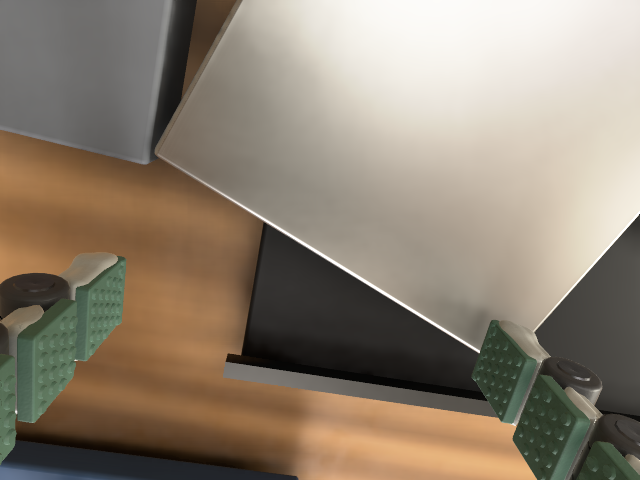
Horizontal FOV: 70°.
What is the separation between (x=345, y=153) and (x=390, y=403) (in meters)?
0.12

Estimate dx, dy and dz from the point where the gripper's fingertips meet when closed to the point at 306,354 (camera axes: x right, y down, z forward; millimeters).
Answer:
(-2, 20, 35)

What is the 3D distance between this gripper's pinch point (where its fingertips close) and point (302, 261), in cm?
2.9

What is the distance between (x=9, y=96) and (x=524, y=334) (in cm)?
16.7

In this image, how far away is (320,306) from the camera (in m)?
0.18

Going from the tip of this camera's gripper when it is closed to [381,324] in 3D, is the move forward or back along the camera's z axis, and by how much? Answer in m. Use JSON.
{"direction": "forward", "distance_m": 0.032}

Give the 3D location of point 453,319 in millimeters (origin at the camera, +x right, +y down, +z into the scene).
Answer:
(46, 27, 157)

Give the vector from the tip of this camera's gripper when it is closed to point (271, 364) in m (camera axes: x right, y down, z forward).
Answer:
(-0.016, 0.023, 0.032)

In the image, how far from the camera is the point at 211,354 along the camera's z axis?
19.4 cm

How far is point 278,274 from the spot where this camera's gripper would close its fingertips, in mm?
29

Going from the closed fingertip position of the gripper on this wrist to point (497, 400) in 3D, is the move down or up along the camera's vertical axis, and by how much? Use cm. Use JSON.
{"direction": "down", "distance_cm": 2.3}

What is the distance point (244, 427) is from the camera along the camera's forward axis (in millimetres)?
207

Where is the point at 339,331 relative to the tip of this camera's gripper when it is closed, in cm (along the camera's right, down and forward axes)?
(1.1, 1.0, 3.2)

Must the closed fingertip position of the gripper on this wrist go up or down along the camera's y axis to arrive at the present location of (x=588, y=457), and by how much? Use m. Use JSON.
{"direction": "down", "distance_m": 0.021}

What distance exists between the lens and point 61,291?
0.11 metres

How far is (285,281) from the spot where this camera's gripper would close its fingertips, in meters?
0.03

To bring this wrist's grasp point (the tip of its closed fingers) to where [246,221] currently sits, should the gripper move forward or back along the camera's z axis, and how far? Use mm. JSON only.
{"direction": "forward", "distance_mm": 29}

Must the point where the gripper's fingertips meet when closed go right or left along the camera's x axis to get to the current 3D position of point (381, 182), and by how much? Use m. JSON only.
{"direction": "right", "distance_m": 0.022}

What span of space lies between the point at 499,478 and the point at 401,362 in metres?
0.09

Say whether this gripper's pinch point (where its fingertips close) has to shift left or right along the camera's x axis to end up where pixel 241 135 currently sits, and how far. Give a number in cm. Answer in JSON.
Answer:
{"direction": "left", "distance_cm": 2.0}
